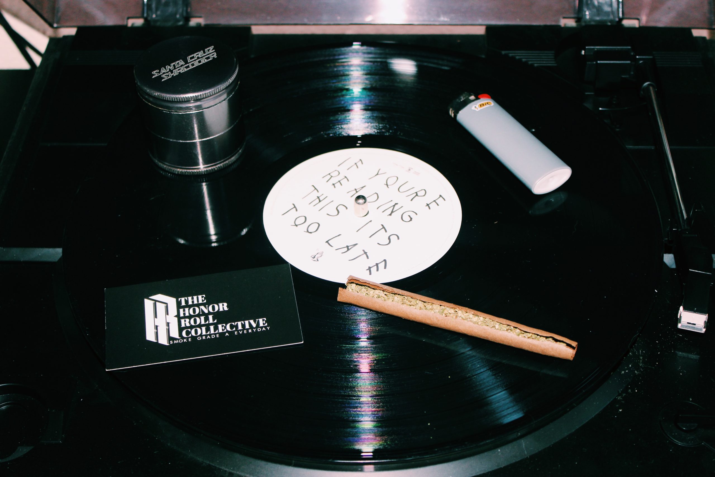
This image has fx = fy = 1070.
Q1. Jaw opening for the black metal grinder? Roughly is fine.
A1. 5 cm

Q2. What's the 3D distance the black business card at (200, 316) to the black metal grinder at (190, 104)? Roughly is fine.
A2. 11 cm

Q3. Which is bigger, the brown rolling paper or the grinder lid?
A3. the brown rolling paper

